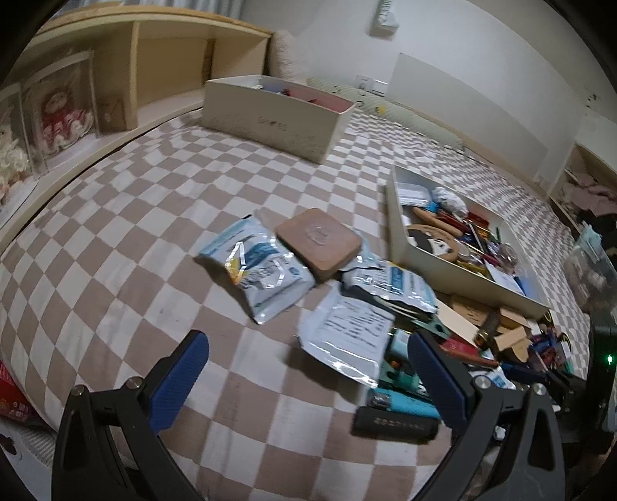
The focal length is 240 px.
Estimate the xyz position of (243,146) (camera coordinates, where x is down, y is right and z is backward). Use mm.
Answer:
(-230, -122, -409)

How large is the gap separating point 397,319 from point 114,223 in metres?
0.314

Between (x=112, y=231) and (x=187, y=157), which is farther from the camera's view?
(x=187, y=157)

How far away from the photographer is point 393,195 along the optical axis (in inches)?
13.37

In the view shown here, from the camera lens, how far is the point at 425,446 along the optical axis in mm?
130

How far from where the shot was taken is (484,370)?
0.174 m

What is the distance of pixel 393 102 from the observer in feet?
3.267

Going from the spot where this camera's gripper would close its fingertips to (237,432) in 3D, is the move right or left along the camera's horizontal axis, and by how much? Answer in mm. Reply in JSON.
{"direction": "left", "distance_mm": 44}

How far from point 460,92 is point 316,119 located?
1.147m

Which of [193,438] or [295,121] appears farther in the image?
[295,121]

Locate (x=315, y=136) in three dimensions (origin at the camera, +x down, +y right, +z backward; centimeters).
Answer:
(-24.5, 1.7, -40.7)

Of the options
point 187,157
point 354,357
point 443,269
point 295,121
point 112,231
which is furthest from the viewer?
point 295,121

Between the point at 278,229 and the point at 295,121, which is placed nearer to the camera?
the point at 278,229

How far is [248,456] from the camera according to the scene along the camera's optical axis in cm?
11.1

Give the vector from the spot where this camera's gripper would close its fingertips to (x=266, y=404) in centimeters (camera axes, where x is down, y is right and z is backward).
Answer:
(5.8, -2.6, -0.6)

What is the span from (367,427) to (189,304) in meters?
0.162

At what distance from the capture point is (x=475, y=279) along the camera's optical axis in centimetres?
23.2

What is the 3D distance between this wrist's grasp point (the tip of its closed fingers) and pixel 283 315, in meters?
0.062

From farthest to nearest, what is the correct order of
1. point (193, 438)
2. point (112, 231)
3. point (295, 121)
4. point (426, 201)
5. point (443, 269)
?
point (295, 121) → point (426, 201) → point (443, 269) → point (112, 231) → point (193, 438)

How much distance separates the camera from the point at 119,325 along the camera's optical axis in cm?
13.6

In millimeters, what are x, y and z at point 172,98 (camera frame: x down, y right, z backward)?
(-560, -453, -555)

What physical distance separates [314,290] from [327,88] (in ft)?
3.727

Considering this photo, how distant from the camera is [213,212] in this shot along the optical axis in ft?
0.824

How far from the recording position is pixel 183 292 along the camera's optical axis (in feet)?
0.573

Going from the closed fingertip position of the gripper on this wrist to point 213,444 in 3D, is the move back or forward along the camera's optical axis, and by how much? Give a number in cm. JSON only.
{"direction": "back", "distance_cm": 2.0}

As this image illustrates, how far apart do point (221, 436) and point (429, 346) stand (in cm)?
13.3

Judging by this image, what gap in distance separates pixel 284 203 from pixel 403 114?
41.97 inches
